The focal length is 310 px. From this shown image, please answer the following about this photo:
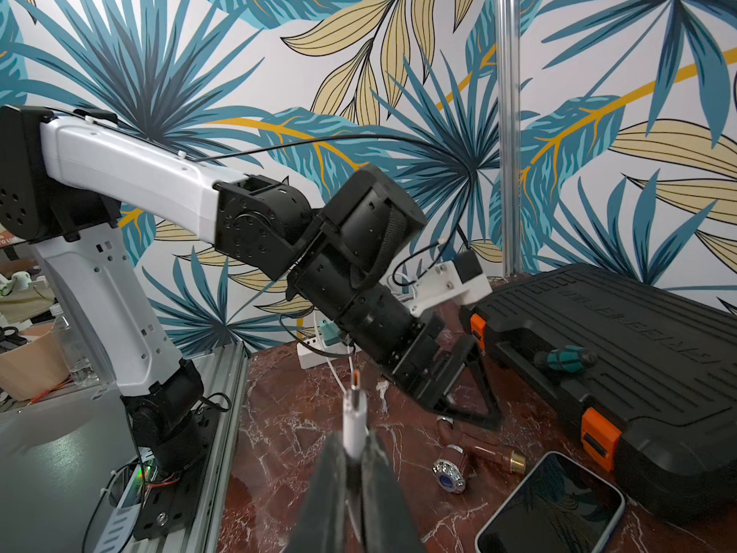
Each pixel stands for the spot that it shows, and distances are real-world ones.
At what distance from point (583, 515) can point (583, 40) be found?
661 mm

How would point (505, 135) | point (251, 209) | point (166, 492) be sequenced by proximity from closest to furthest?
point (251, 209) < point (166, 492) < point (505, 135)

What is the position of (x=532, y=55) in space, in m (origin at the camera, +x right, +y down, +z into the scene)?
(0.336, -0.426, 0.654)

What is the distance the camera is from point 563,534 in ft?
1.019

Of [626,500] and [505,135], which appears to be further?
[505,135]

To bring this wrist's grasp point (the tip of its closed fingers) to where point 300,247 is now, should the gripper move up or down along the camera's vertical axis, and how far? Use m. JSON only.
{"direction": "up", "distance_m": 0.072}

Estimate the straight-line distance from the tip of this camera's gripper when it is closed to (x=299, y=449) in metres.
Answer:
0.413

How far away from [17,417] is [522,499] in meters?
0.948

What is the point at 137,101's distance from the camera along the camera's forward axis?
549 millimetres

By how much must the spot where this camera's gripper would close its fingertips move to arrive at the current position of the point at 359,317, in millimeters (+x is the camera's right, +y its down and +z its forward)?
(-4, -16, 176)

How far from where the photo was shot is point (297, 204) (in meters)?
0.284

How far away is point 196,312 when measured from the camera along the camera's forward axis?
0.707 meters

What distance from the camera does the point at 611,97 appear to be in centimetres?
53.4

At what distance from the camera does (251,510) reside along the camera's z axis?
38.4cm

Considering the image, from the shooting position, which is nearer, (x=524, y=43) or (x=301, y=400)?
(x=301, y=400)

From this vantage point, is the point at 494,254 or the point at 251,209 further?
the point at 494,254

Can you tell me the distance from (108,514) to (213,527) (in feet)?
0.536

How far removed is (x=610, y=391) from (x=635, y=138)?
0.394 m

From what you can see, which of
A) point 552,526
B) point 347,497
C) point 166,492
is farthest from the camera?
point 166,492

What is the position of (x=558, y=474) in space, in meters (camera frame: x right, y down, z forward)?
(0.210, 0.204, 0.360)

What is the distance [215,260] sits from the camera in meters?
0.677

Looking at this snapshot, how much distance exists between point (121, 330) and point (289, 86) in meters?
0.499

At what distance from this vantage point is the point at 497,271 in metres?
0.883

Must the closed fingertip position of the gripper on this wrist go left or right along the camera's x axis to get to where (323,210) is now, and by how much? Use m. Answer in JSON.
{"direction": "left", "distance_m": 0.033}

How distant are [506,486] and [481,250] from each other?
1.907 ft

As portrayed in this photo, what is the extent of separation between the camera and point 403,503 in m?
0.068

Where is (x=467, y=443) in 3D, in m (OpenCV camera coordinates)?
(0.121, 0.193, 0.396)
